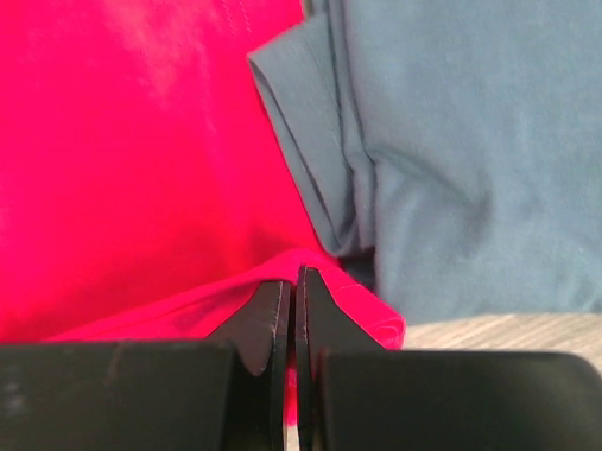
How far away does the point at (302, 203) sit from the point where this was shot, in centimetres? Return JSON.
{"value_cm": 18}
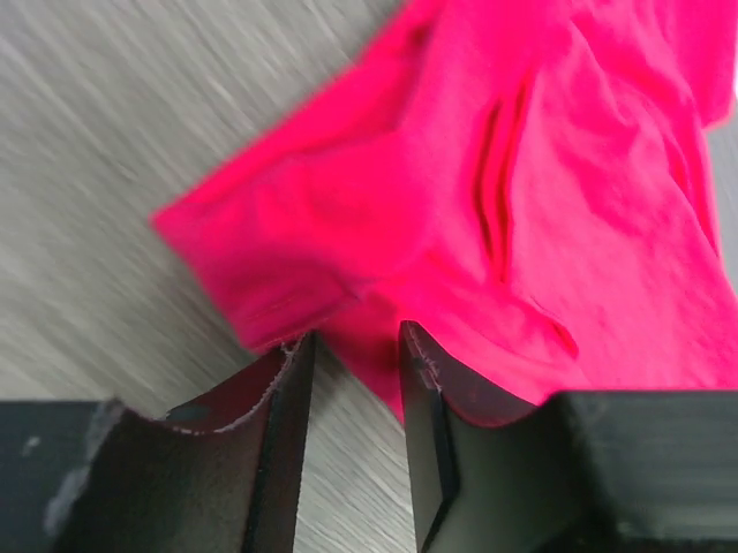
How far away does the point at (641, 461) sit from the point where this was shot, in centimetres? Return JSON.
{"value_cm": 3}
